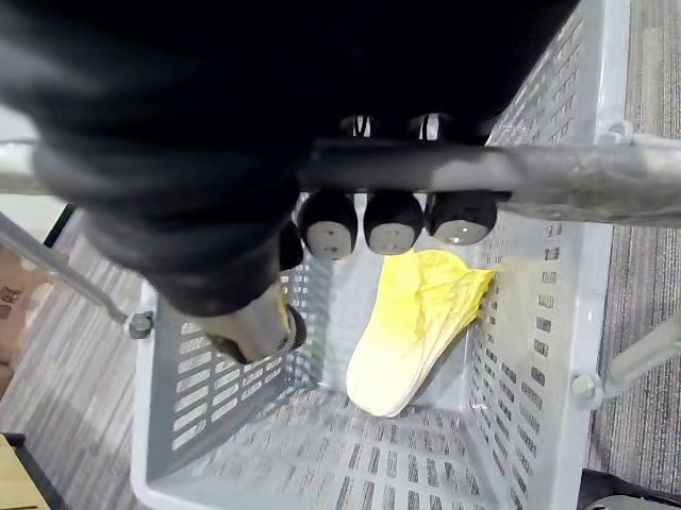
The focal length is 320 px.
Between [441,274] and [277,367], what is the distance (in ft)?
0.676

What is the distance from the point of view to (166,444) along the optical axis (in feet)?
0.747

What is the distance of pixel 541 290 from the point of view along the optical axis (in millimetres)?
191

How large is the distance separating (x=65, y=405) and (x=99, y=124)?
59.41 inches

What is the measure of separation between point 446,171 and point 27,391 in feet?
6.087

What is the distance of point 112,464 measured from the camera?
895mm

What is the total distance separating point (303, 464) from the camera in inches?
9.78

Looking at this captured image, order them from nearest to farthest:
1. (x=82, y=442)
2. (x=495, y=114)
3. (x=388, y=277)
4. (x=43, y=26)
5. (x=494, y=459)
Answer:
(x=43, y=26) → (x=495, y=114) → (x=494, y=459) → (x=388, y=277) → (x=82, y=442)

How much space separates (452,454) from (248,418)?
0.184m

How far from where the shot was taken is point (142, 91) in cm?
4.1

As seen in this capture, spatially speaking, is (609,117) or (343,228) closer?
(343,228)

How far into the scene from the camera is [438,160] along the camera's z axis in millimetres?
73

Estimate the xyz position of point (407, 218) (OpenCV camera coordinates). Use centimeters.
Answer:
(2.0, -1.3, 8.6)

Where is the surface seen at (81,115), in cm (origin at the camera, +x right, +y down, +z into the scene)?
(-3.3, -2.0, 4.2)

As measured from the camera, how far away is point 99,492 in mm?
873

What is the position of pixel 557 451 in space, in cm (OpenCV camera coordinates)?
(10.9, 9.0, 15.5)

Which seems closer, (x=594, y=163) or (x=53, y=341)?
(x=594, y=163)

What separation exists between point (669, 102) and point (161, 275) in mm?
1053

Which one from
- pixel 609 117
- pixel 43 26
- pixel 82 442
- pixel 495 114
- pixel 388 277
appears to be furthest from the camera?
pixel 82 442

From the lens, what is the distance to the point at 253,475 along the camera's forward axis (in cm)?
23.5

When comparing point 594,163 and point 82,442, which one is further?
point 82,442

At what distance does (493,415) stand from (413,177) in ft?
0.814

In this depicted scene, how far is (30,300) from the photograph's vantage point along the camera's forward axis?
1.461 meters
